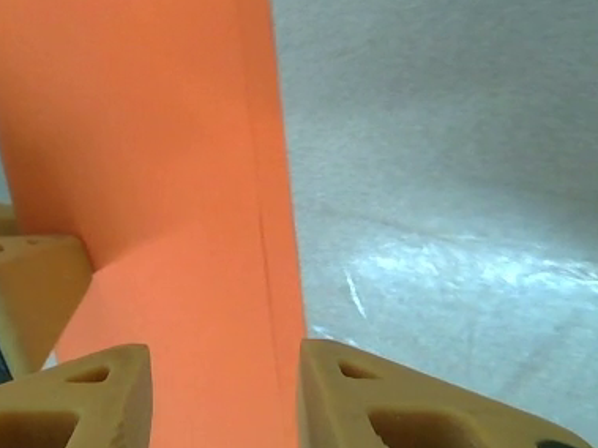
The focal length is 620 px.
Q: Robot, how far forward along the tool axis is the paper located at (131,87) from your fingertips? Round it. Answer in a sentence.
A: Looking down the gripper's axis, the fingertips are behind the paper located at (131,87) by 8 cm.
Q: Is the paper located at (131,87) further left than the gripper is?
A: Yes
